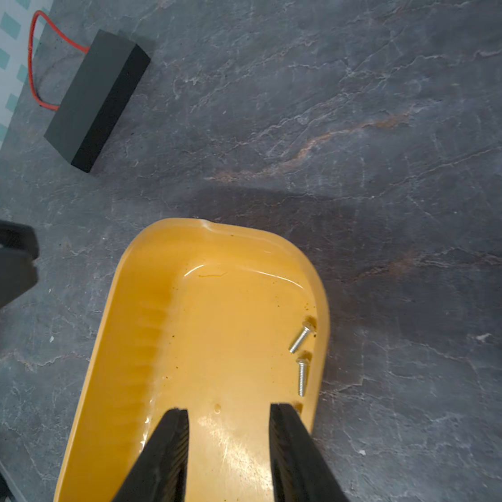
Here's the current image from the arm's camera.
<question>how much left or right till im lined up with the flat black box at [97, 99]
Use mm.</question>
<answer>From here, 170 mm to the left.</answer>
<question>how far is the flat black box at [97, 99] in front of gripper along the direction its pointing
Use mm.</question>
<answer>I'd say 363 mm.</answer>
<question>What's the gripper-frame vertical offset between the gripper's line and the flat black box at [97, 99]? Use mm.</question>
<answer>Nudge it 88 mm up.</answer>
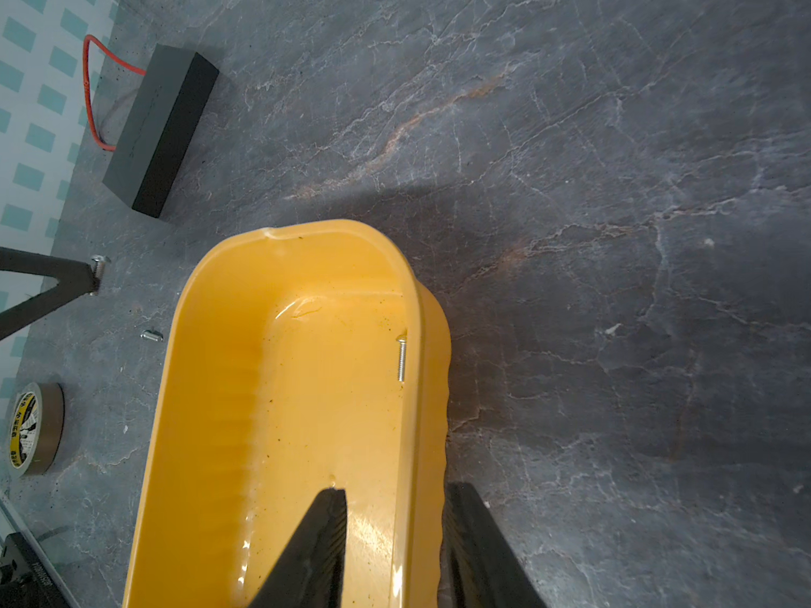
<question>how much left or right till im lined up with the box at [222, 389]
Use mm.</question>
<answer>From here, 121 mm to the left.</answer>
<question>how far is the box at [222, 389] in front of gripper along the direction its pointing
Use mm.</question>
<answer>I'd say 137 mm.</answer>
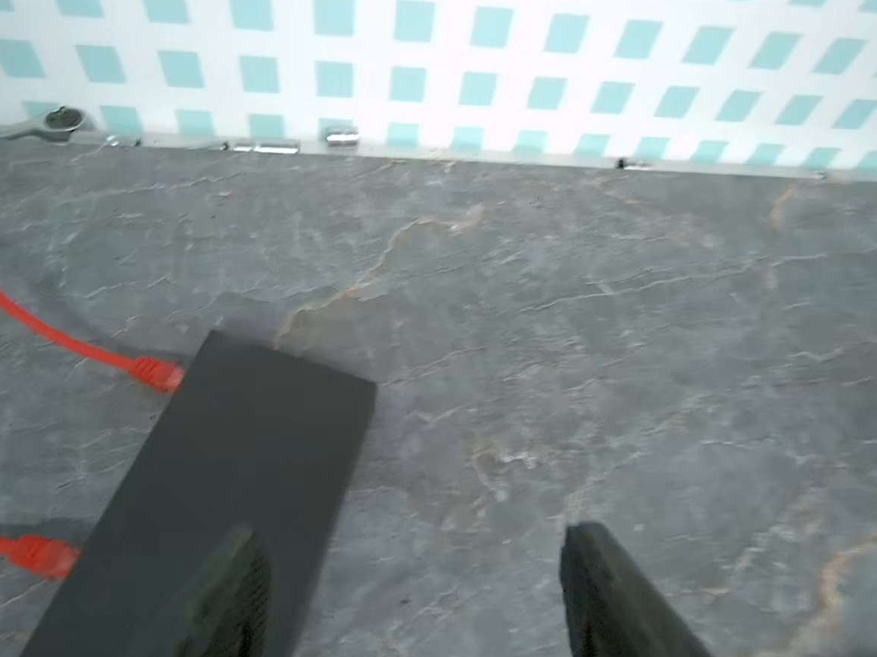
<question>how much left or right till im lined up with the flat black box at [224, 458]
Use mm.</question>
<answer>From here, 87 mm to the left.</answer>
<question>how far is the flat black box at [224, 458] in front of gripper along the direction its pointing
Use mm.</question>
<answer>I'd say 120 mm.</answer>
